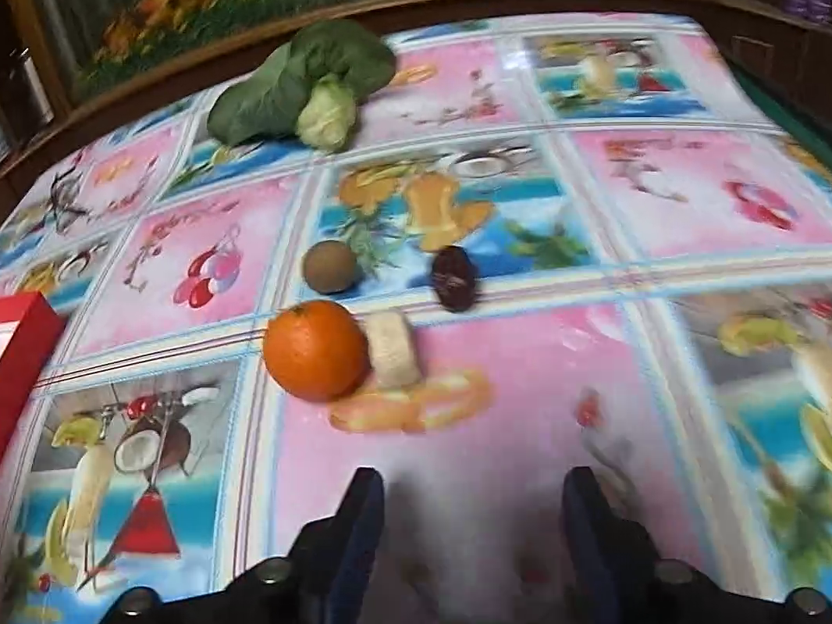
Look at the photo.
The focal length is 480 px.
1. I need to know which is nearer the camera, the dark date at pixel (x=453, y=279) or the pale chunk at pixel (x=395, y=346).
The nearer one is the pale chunk.
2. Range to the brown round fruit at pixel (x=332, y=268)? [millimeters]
Looks like 172 mm.
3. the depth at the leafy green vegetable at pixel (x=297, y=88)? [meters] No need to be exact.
Looks like 0.24 m.
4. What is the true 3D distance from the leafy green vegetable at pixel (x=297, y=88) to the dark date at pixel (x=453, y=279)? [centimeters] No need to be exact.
It comes to 18 cm.
